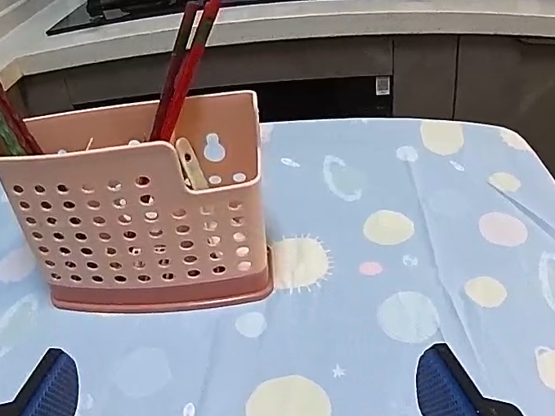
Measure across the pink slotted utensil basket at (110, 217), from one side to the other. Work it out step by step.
Physical size: about 15.8 cm
Edges: (120, 104), (142, 311)
Size in the image = sqrt((142 - 120)^2 + (311 - 104)^2) = 208 px
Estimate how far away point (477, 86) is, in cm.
83.5
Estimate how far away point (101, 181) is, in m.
0.313
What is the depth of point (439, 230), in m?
0.422
